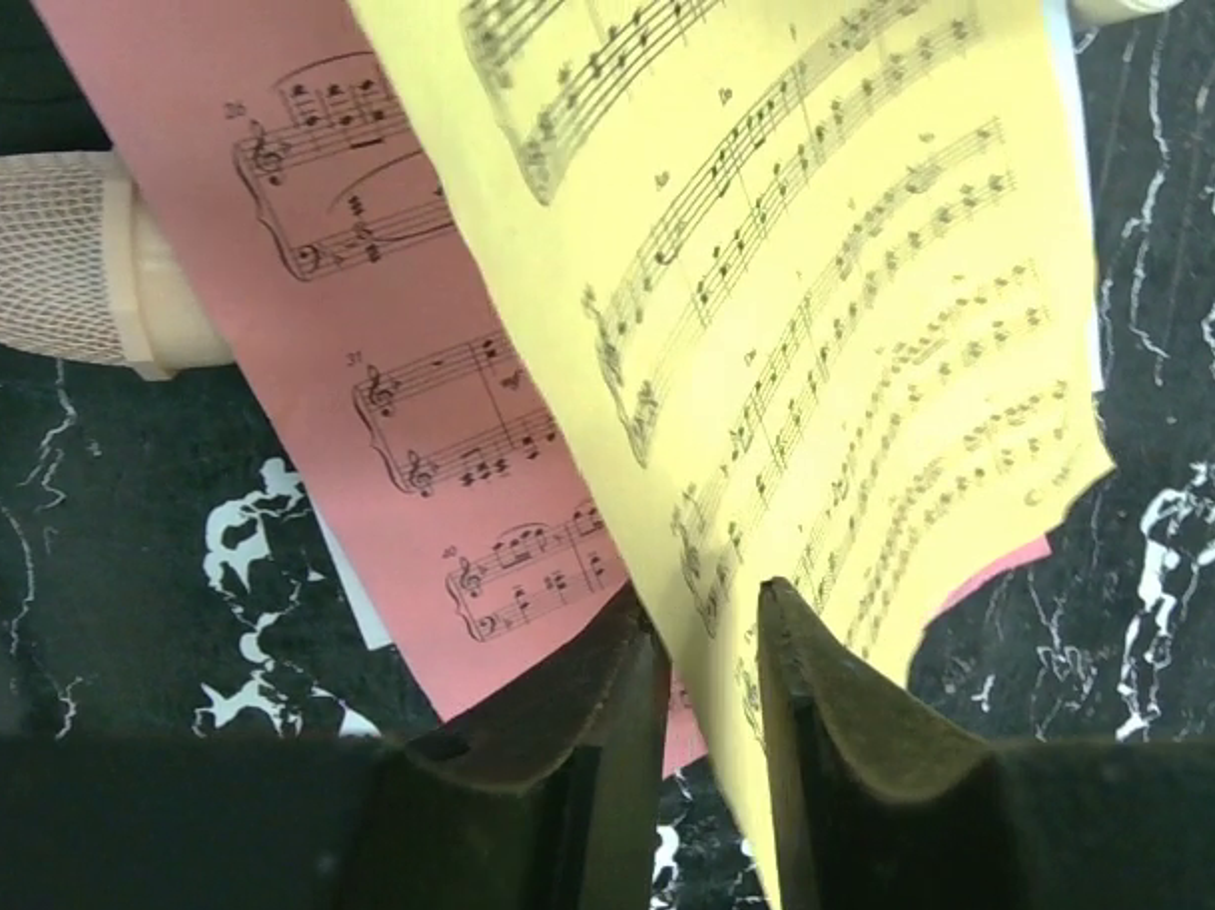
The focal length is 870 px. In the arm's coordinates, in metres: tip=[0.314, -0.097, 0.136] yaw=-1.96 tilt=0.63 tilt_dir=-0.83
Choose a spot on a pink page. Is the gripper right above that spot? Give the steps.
Pink page: at (244, 100)
Where the gripper would land: (598, 427)
Error right in the picture ≈ -0.073 m
Error up in the picture ≈ 0.083 m
Picture right, in the arm's axes = (cos(yaw), sin(yaw)) = (cos(-1.96), sin(-1.96)) = (-0.379, -0.925)
Picture up, in the arm's axes = (-sin(yaw), cos(yaw)) = (0.925, -0.379)
Move = error right × picture right + error up × picture up = -0.073 × (-0.379, -0.925) + 0.083 × (0.925, -0.379) = (0.104, 0.036) m
New position = tip + move = (0.314, -0.097) + (0.104, 0.036) = (0.418, -0.061) m
Length of the move = √(0.104² + 0.036²) = 0.110 m
Lined up (within 0.02 m)? 0.110 ≥ 0.02, so no
